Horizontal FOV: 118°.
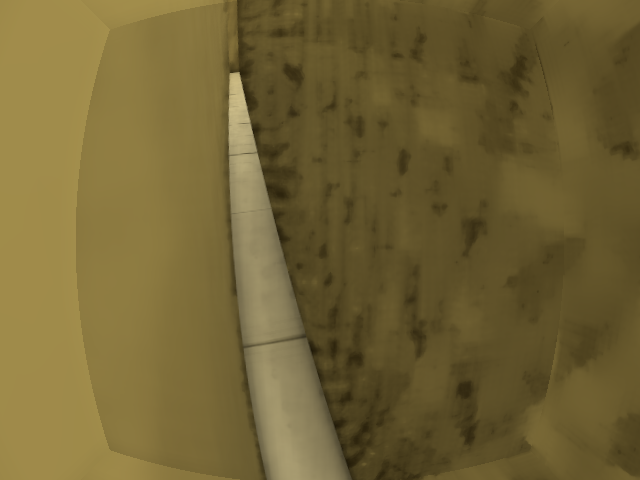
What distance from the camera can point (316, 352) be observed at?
399 millimetres

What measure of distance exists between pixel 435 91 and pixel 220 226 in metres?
0.359

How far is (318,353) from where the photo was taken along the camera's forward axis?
0.384 meters

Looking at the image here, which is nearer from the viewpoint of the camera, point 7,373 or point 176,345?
point 7,373

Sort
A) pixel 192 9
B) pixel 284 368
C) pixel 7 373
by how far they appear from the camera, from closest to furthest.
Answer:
pixel 7 373 < pixel 192 9 < pixel 284 368

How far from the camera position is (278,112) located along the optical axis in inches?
17.09

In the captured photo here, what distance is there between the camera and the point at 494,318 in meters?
0.079

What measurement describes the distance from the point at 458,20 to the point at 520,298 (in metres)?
0.080

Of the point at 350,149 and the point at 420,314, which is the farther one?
the point at 350,149

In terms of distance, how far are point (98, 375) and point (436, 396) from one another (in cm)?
12.1

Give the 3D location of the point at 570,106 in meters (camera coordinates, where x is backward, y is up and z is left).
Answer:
(-0.045, 0.027, -0.051)

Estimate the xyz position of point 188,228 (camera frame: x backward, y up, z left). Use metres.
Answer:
(-0.178, 0.007, 0.080)

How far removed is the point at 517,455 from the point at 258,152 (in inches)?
40.09

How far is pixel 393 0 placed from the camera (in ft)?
0.317

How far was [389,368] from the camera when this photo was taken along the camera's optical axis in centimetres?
16.1

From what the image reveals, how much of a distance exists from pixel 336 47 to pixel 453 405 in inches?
7.80

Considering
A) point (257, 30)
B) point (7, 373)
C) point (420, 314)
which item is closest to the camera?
point (7, 373)

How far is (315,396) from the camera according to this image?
391mm

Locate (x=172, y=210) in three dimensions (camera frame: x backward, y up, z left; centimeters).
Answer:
(-14.1, 1.5, 7.3)

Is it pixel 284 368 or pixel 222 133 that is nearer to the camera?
pixel 284 368

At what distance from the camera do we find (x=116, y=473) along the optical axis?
0.040 meters

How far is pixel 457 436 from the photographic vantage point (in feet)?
0.319

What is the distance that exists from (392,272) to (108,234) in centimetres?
11.9
